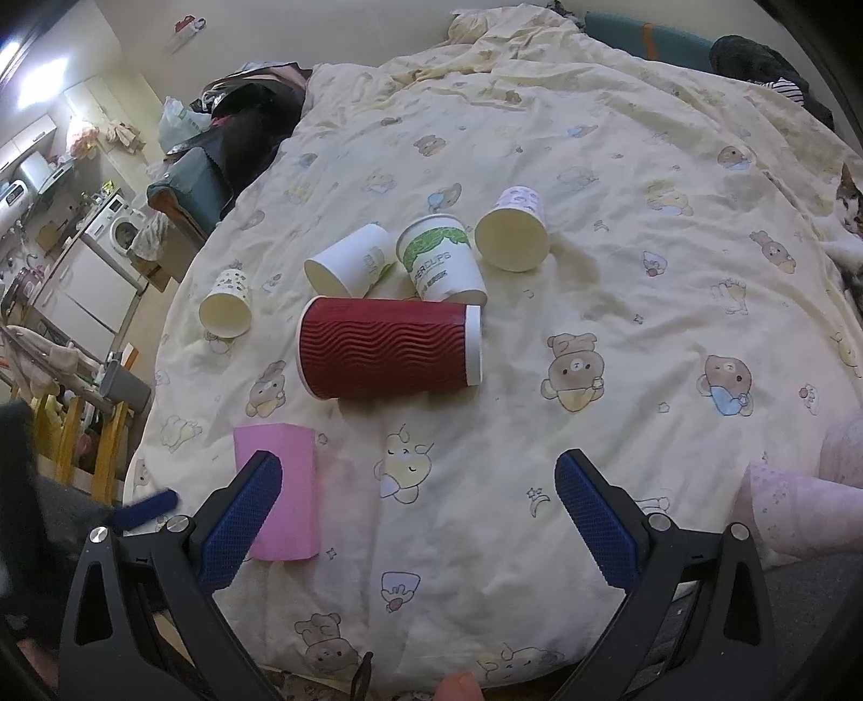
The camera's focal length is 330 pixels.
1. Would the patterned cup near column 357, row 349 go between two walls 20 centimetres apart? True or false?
true
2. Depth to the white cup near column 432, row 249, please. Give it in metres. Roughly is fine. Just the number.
0.27
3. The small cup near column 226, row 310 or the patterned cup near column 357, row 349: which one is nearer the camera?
patterned cup
